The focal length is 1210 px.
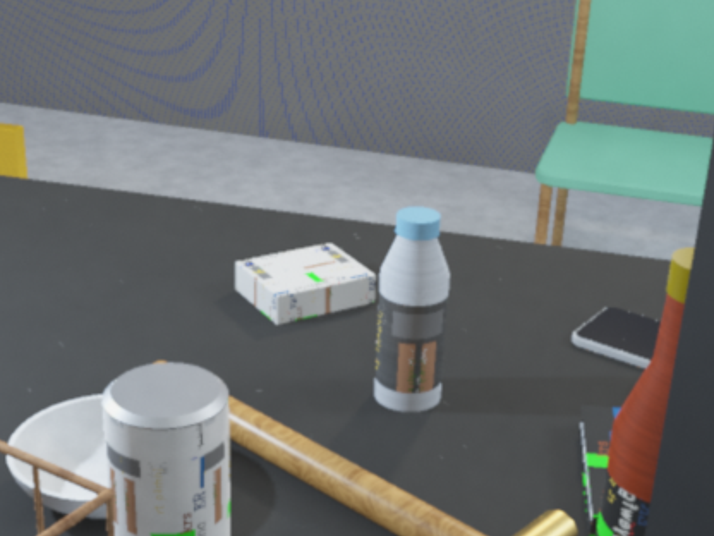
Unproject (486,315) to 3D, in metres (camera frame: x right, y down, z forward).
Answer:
(0.109, 0.040, 1.012)

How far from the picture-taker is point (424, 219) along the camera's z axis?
0.821 meters

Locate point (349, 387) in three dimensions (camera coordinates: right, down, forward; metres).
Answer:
(-0.006, 0.089, 0.893)

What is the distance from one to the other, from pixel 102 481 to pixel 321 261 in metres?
0.332

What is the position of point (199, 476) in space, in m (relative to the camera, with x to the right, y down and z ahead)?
(-0.083, 0.110, 0.632)

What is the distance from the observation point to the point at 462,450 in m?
0.819

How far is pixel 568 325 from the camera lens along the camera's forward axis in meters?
1.000

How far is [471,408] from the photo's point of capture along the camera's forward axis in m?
0.872

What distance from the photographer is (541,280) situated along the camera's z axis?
108.0cm

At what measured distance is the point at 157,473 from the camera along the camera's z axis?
62.3 cm

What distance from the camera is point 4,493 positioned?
2.480 ft

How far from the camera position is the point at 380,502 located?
0.725 m

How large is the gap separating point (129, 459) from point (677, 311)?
28.6 cm

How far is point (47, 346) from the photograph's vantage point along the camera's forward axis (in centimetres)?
93.5
